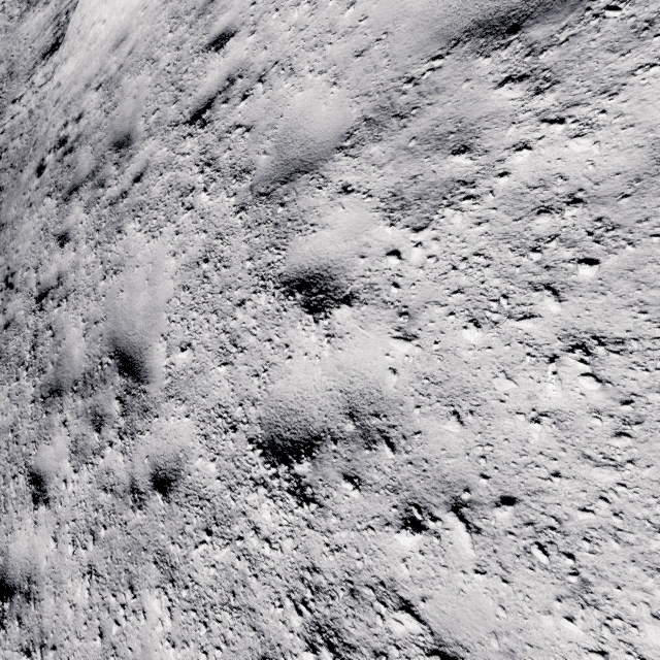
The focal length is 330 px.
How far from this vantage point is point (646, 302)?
1.33m

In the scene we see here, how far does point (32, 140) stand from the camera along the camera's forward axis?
11742 millimetres

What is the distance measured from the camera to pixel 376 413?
185 cm

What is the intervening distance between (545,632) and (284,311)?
6.86ft

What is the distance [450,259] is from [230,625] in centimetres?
259

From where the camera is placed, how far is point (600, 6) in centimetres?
160

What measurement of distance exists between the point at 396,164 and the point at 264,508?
2.40 m

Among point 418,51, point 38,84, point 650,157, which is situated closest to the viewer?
point 650,157

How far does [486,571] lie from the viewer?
1.42 metres

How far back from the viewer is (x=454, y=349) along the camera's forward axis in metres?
1.70

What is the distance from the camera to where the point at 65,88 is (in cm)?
1058

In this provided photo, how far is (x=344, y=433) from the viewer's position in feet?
6.34

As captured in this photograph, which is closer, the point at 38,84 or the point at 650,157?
the point at 650,157

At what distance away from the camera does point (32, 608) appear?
3256 mm

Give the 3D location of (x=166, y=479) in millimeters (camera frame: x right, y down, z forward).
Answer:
(-1348, 1229, 2721)

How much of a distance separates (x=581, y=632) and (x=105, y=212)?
21.2 ft

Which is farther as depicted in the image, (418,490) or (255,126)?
(255,126)

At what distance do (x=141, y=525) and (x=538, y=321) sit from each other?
3.28m

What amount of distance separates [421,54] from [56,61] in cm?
2022

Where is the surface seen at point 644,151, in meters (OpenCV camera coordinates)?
(1.36, -0.78, 1.43)

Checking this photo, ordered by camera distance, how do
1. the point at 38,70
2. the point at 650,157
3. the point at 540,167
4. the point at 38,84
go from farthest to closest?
the point at 38,70 > the point at 38,84 > the point at 540,167 > the point at 650,157

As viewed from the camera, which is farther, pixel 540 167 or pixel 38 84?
pixel 38 84

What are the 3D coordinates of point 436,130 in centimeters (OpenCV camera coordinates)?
(66, -124, 205)
